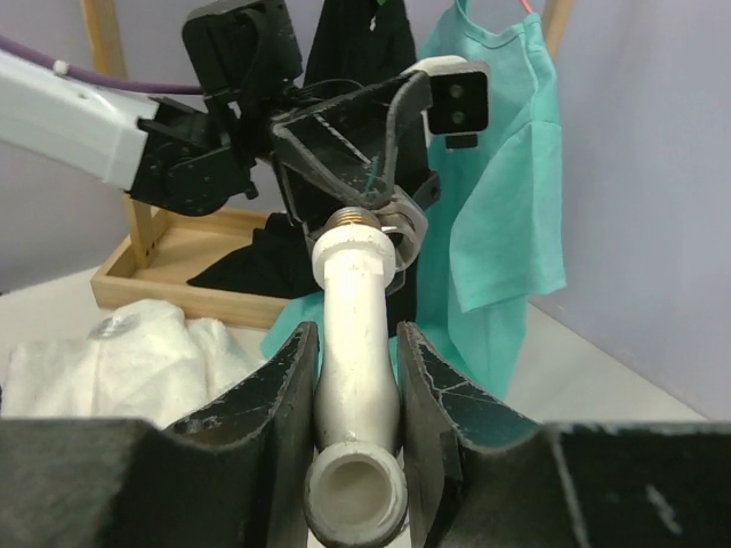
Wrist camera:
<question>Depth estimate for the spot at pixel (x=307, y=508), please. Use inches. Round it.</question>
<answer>4</answer>
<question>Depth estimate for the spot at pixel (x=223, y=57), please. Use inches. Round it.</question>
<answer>12</answer>
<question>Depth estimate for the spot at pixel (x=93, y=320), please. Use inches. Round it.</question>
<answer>27</answer>
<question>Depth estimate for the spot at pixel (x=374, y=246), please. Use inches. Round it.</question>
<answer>6</answer>
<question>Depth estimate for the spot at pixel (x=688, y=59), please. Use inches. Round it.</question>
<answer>22</answer>
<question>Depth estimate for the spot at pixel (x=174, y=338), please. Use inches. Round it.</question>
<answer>25</answer>
